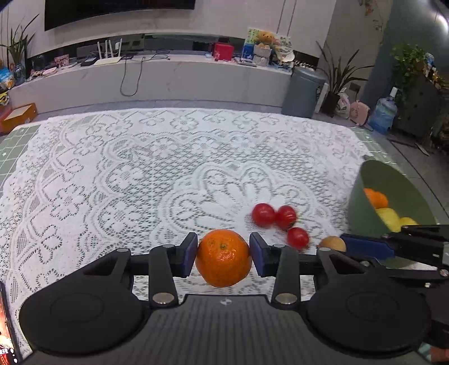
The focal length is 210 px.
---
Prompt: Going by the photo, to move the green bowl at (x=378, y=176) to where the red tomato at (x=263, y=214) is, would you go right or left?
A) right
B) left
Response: B) left

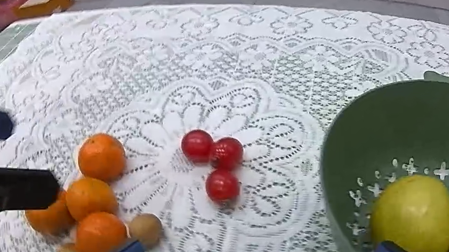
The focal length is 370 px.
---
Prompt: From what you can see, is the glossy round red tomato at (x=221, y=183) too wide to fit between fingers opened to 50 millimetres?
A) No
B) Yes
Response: A) No

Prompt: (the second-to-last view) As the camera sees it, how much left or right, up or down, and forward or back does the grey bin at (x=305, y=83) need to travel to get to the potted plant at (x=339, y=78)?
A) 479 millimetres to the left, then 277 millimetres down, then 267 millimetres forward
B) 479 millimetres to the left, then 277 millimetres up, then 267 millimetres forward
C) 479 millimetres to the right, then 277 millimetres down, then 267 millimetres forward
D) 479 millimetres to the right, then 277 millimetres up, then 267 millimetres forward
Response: D) 479 millimetres to the right, then 277 millimetres up, then 267 millimetres forward

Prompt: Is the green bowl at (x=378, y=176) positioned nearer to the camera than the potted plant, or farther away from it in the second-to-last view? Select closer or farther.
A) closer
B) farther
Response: A) closer

